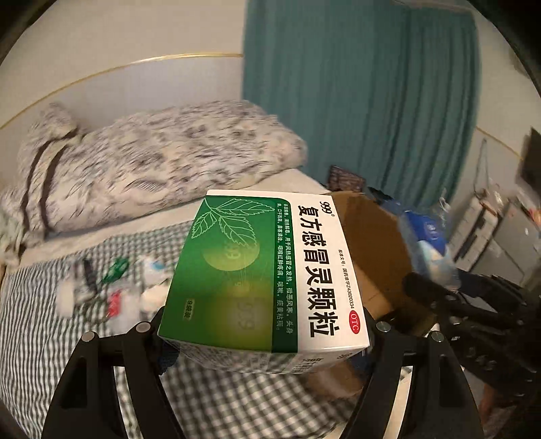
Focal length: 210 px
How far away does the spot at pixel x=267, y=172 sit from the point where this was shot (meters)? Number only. 0.708
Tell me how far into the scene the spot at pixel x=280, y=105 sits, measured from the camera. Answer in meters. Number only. 1.277
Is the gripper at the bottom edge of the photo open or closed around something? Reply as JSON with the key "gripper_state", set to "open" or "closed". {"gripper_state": "closed"}
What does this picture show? A robot gripper holds a green and white box with Chinese writing over a bed with a checked cover, with a second black gripper, an open cardboard box and teal curtains nearby.
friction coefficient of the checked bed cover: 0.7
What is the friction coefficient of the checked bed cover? The friction coefficient of the checked bed cover is 0.7.
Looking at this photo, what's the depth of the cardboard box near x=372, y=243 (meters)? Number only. 0.361
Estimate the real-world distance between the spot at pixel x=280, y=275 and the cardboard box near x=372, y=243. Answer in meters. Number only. 0.347
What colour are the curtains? Teal
